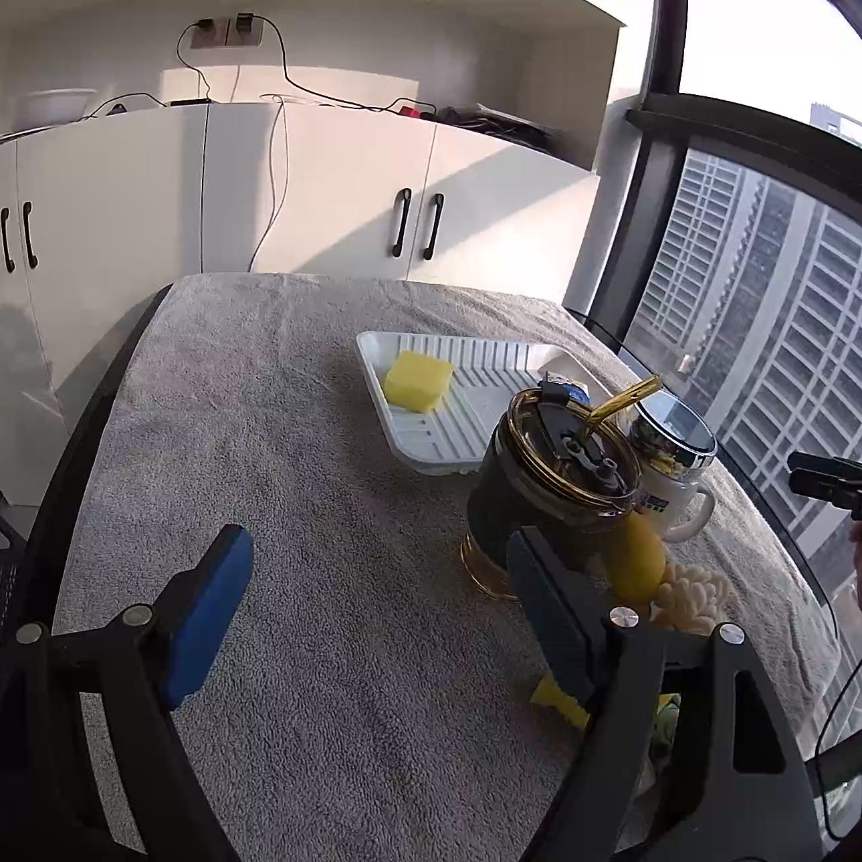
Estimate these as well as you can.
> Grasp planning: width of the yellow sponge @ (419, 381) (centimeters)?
5.6
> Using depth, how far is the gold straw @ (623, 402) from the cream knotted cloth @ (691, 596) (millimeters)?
122
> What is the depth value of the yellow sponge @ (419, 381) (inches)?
14.7
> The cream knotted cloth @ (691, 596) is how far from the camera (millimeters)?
168
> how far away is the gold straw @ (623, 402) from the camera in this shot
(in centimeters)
17.8
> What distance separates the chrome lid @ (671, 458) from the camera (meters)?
0.200
